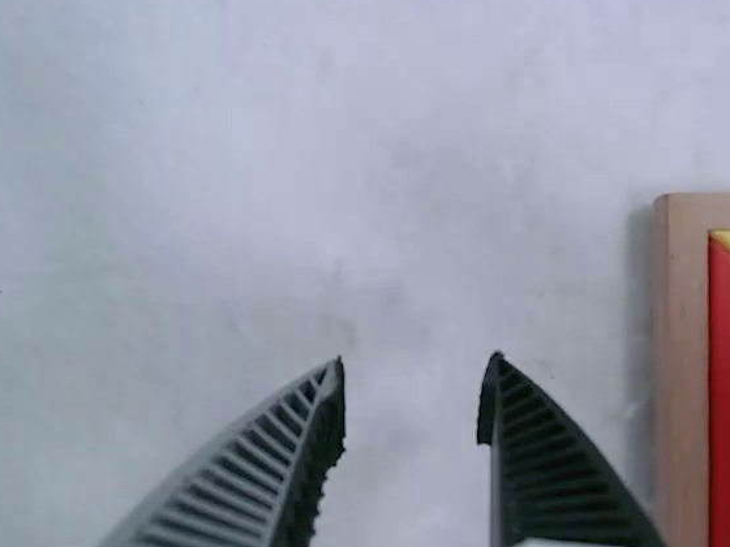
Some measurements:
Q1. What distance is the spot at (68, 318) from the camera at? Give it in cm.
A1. The spot at (68, 318) sits about 16.0 centimeters away.

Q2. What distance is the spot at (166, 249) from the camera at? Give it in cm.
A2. The spot at (166, 249) sits about 15.8 centimeters away.

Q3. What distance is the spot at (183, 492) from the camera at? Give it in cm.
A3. The spot at (183, 492) sits about 9.3 centimeters away.

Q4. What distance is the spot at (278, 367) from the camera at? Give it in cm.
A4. The spot at (278, 367) sits about 15.7 centimeters away.

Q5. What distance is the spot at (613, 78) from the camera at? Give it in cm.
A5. The spot at (613, 78) sits about 15.1 centimeters away.

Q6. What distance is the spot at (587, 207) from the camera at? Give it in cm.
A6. The spot at (587, 207) sits about 15.2 centimeters away.

